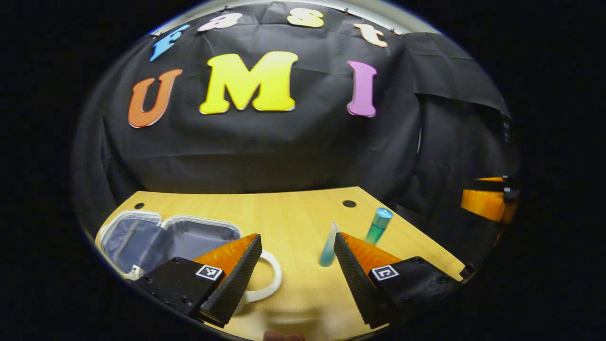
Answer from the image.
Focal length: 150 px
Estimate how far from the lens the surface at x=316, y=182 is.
About 24.6 in.
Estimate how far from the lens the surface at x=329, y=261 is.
About 10.4 in.
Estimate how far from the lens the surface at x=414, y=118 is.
About 25.2 in.
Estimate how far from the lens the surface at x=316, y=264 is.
About 10.9 in.
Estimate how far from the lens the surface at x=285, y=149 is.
About 21.5 in.
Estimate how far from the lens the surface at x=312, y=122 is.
About 21.1 in.
